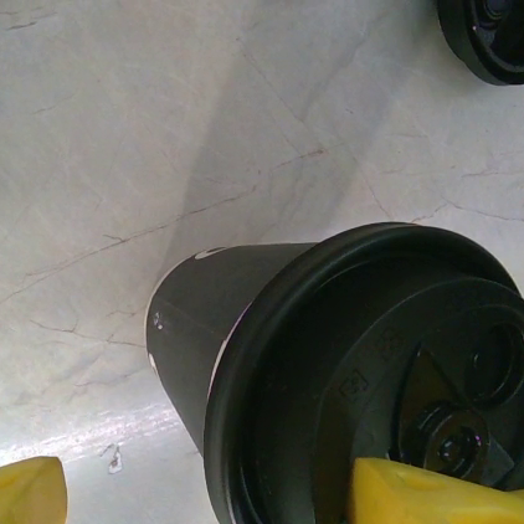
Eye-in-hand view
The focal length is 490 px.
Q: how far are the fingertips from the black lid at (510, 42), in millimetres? I estimate 256 mm.
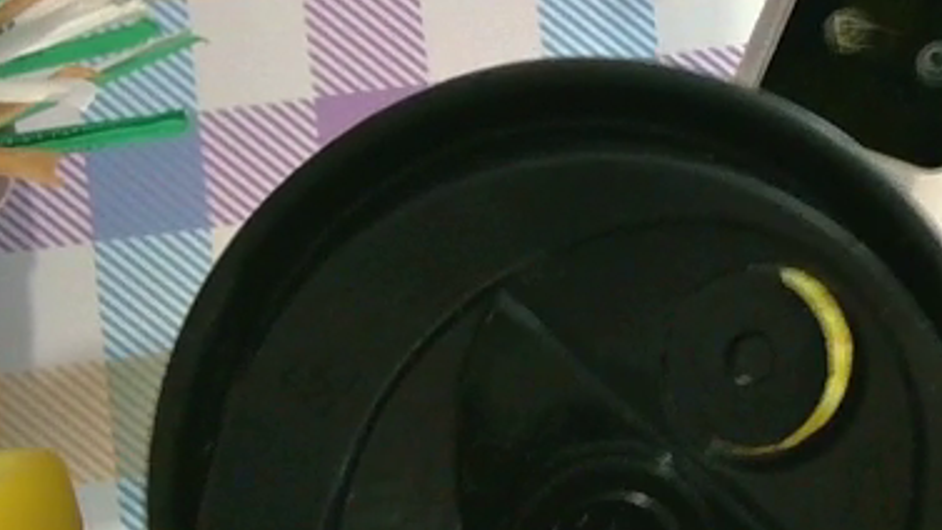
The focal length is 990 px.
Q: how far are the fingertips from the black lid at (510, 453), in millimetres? I estimate 11 mm.
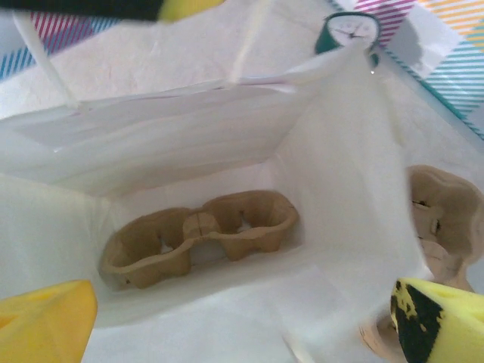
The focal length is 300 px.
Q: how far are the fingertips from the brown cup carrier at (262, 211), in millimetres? I estimate 274 mm.
